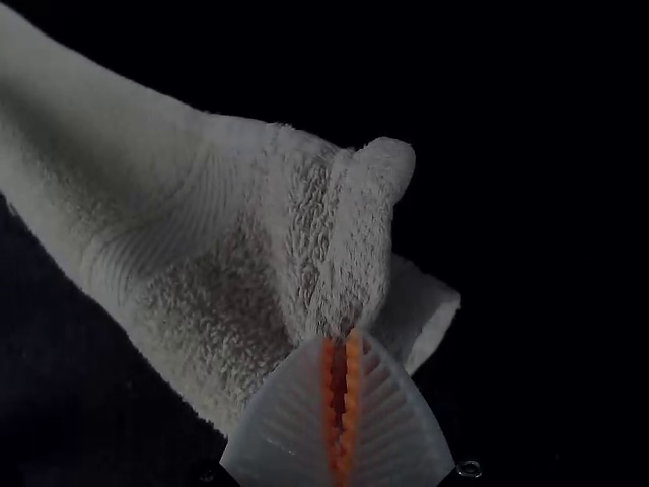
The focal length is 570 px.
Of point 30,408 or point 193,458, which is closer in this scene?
point 193,458

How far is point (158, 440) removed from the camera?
0.863 ft

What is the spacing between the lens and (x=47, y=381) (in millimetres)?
308

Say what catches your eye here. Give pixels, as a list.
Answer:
- towel (233, 233)

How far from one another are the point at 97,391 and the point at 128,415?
0.028m

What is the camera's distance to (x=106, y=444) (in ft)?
0.923

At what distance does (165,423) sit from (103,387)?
5.0cm

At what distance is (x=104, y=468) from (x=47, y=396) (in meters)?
0.066

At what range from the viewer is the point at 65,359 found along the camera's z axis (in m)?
0.299

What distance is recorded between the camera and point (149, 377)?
26.7cm

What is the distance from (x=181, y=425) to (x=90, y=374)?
73mm

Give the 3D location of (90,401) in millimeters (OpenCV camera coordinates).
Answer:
(-140, 85, 287)

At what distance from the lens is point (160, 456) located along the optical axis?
26.2 cm

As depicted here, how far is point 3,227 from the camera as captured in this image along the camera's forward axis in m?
0.342

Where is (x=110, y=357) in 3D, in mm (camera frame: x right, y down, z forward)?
(-121, 57, 281)

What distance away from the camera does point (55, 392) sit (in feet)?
0.995
